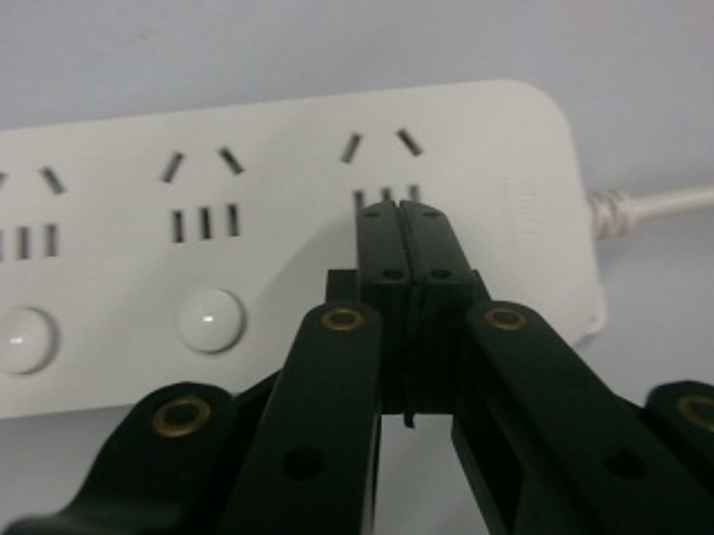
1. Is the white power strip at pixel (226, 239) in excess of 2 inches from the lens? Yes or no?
yes
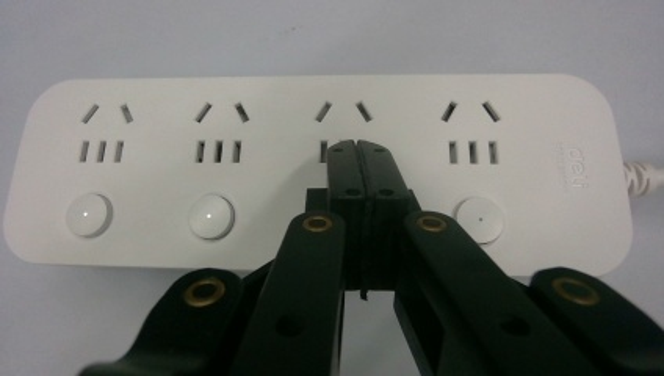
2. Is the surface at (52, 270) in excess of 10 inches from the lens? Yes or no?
no
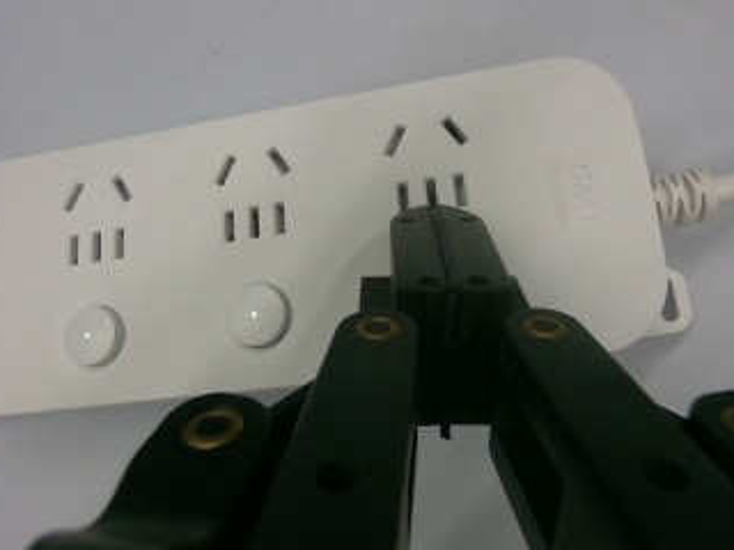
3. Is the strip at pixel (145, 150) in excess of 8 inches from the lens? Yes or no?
no
